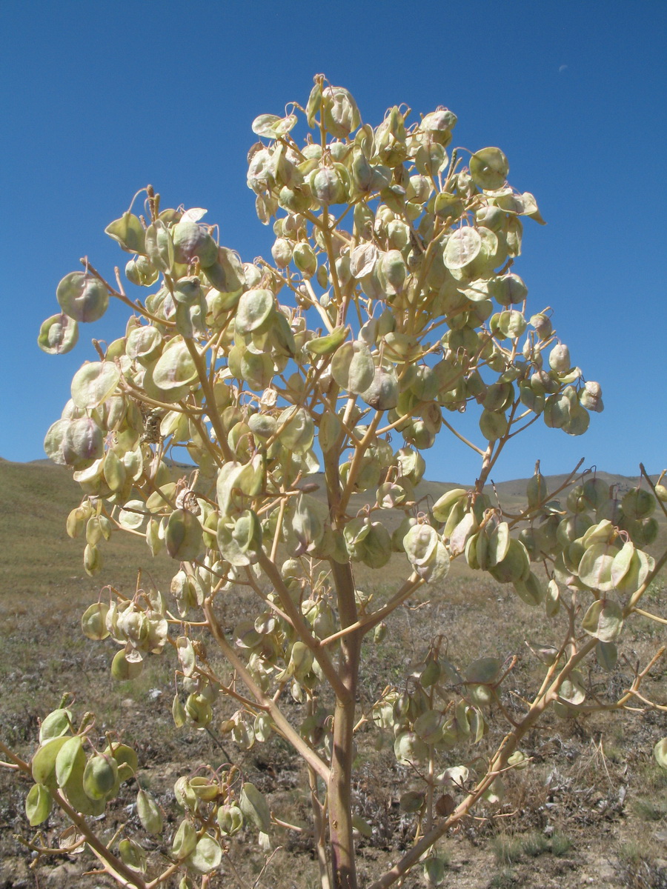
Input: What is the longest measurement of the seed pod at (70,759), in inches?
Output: Somewhere around 1.1 inches.
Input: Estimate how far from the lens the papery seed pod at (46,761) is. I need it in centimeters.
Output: About 37.1 centimeters from the camera.
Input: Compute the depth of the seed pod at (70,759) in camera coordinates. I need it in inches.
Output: Approximately 14.3 inches.
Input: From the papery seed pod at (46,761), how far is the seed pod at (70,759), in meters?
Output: Around 0.017 meters.
